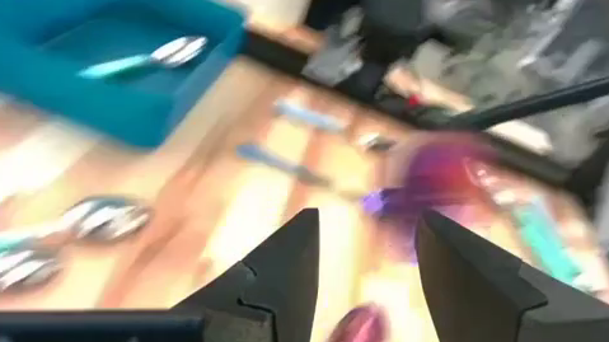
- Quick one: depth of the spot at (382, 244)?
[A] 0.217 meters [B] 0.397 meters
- [B]
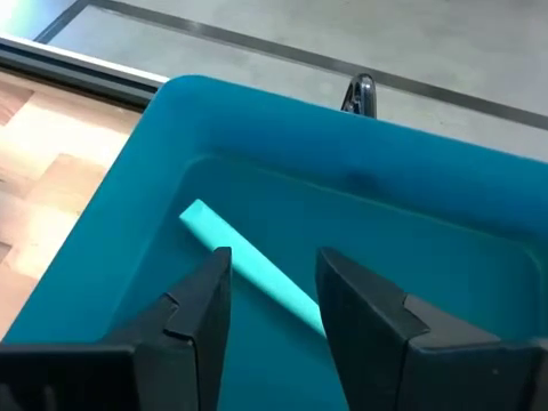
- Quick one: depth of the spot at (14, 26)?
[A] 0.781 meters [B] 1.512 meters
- [B]
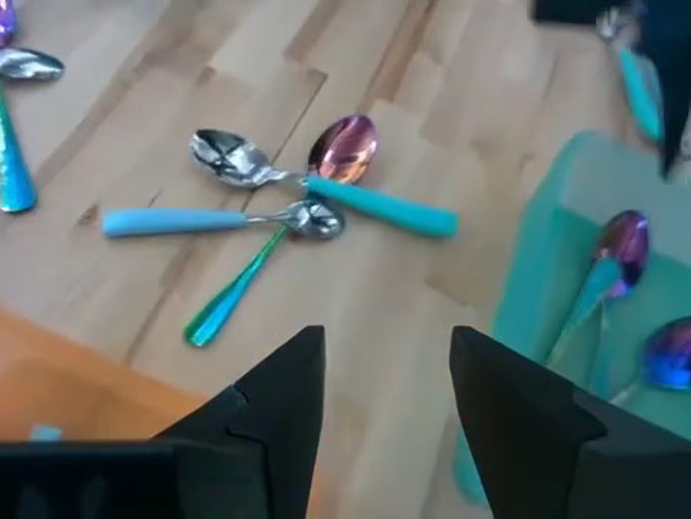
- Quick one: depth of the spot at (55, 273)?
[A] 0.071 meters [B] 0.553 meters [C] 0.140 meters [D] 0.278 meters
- [D]
